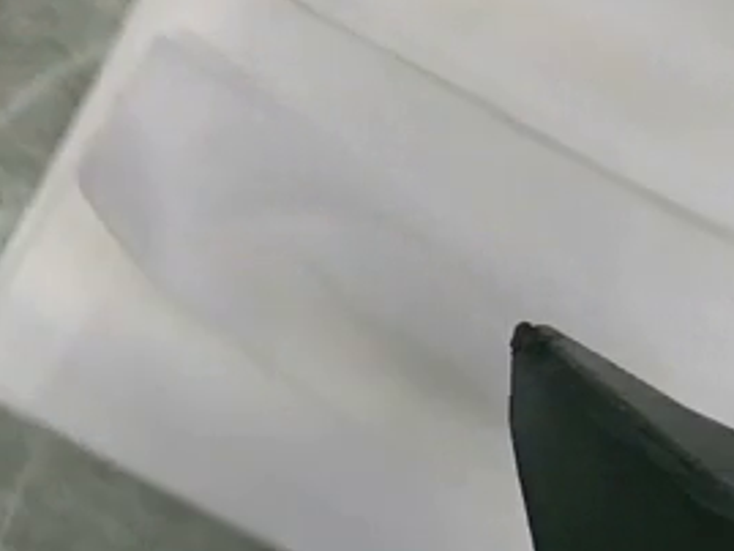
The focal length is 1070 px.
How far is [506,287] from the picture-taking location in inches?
11.55

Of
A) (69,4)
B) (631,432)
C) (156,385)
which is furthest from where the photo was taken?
(156,385)

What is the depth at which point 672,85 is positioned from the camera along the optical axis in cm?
29.2

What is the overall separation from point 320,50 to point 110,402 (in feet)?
0.352

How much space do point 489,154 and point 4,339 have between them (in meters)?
0.136

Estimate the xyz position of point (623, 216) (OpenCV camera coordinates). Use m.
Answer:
(0.068, -0.016, 0.296)

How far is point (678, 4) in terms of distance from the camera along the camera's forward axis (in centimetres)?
28.8

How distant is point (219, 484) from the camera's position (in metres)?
0.290

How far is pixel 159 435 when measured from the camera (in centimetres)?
28.4

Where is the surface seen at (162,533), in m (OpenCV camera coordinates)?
(-0.056, 0.070, 0.290)

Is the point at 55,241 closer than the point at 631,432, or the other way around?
the point at 631,432

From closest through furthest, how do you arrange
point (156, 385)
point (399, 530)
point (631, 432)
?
point (631, 432) < point (156, 385) < point (399, 530)

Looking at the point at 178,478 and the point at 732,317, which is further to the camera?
the point at 732,317

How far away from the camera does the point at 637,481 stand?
0.345 feet

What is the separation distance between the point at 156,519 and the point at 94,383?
0.138 ft

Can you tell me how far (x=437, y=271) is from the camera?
0.289 metres

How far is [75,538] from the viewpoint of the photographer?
28.6 cm

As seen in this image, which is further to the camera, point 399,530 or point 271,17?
point 399,530

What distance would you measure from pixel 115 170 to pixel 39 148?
0.020 m

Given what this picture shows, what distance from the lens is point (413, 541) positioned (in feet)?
0.993

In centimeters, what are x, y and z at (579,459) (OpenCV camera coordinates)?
(2.3, 2.0, 12.3)

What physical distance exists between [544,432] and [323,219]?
0.497ft

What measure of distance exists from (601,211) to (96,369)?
0.141 m
